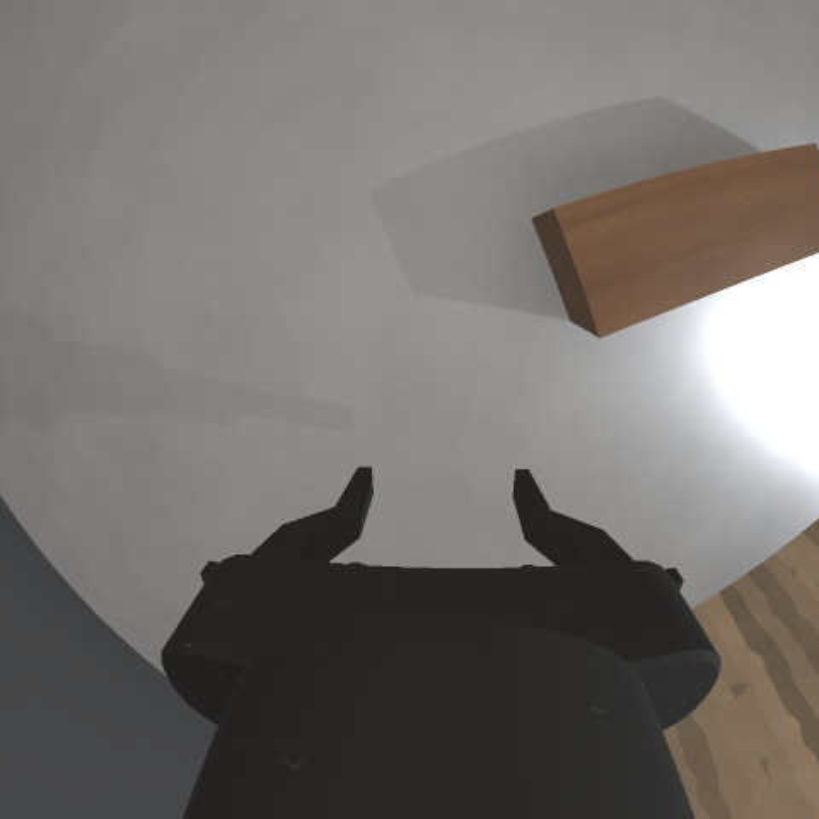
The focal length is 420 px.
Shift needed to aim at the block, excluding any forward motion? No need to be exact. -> right by 8 cm, up by 9 cm
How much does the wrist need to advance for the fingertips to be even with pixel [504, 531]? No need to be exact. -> 4 cm
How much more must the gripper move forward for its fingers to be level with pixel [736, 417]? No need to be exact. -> 4 cm
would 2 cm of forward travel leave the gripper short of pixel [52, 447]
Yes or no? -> yes
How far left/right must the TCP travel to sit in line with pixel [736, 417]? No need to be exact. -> right by 14 cm
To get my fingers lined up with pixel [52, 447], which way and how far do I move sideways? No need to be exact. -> left by 25 cm
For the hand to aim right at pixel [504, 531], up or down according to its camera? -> down
